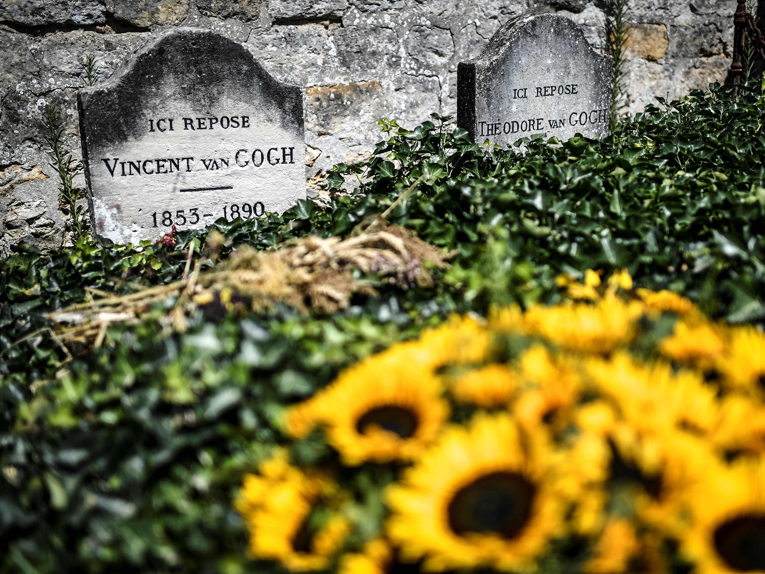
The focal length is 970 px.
> Width across the sunflower center at (492,505), please. No need to be exact. Tell me briefly.
Best guess: 3 inches.
> The sunflower center at (492,505) is how far from the sunflower at (377,411)? No need to be exact. Tell me briefly.
Looks like 6 inches.
> Find the distance between the sunflower center at (492,505) and the camera. No need to be exact. Answer in a sentence.
It's roughly 34 inches from the lens.
> What's the end-to-end length of the sunflower at (377,411)? No need to be exact. Answer in a sentence.
It measures roughly 6 inches.
